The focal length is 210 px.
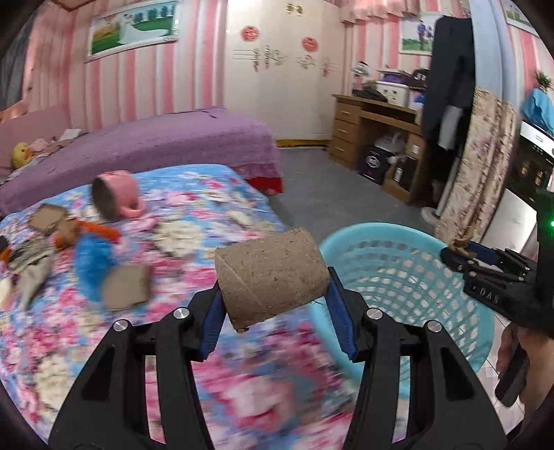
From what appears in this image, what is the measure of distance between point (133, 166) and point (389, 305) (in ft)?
3.458

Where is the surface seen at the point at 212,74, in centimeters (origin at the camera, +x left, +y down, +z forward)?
(83.4, -189.8, 222.9)

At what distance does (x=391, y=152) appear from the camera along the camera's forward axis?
1649 millimetres

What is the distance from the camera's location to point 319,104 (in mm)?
2400

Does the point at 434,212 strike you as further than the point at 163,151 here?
Yes

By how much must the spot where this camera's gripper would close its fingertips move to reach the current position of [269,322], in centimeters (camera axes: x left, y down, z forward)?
(0.6, 4.9, 3.2)

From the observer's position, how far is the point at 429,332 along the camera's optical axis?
0.181 ft

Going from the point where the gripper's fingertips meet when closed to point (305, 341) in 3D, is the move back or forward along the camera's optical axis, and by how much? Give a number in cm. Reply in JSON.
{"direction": "forward", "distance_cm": 2.1}

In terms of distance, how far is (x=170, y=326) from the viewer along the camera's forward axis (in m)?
0.063

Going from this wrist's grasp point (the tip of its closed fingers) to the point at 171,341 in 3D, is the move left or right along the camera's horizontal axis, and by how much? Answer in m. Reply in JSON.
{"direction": "left", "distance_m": 0.034}

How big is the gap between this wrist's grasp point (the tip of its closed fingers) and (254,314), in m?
0.040

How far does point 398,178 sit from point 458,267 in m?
1.662

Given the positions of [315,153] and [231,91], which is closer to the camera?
[231,91]

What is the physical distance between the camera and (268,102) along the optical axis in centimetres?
217.3

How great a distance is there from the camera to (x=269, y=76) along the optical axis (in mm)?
2000

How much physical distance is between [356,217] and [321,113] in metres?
1.823

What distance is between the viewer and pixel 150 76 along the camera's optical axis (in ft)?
6.177

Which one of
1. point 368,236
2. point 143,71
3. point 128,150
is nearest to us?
point 368,236

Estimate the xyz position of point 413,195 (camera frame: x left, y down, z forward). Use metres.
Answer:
(-1.057, -0.196, 1.413)

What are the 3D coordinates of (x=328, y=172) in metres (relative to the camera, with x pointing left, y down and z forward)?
(-0.470, -0.430, 1.875)

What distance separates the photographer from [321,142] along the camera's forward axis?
2700mm

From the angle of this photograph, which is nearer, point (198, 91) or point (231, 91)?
point (231, 91)

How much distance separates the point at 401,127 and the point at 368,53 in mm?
1417

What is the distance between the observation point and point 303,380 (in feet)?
0.399

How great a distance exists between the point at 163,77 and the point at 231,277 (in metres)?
2.975

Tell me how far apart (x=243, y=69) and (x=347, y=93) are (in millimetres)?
1436

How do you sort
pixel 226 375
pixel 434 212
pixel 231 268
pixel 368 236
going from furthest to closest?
pixel 434 212
pixel 368 236
pixel 226 375
pixel 231 268
